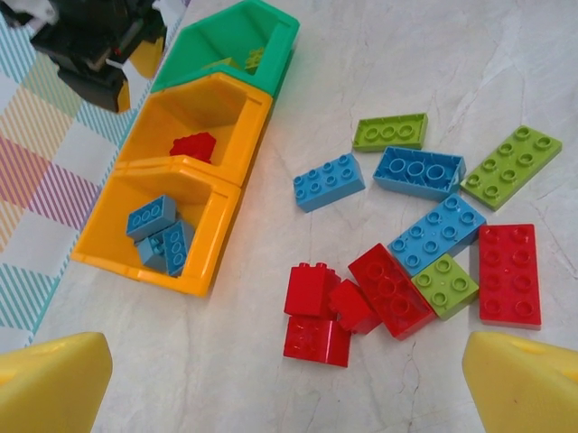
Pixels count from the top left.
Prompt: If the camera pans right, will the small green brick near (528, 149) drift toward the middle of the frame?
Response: Yes

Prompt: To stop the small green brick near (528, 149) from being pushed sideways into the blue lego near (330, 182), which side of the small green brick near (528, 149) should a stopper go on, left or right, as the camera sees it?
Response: Left

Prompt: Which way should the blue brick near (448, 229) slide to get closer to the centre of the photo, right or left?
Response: Left

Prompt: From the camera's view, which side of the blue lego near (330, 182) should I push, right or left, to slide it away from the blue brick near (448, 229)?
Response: Right

